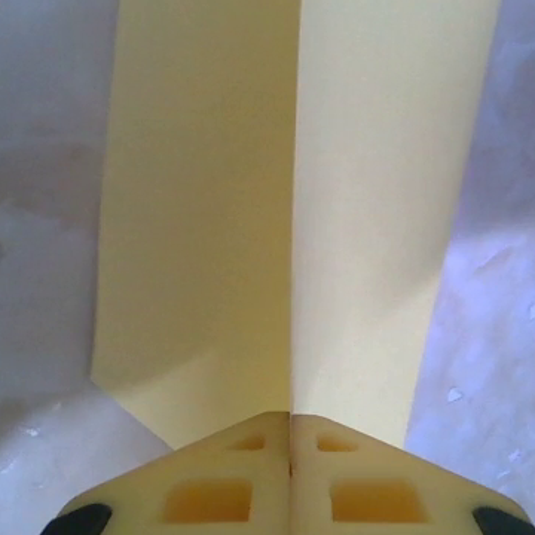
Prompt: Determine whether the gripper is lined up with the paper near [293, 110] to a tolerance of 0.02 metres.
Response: No.

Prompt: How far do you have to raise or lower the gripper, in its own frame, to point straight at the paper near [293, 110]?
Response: Move 0.045 metres up.

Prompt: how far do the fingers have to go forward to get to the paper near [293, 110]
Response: I'd say 0.037 metres.

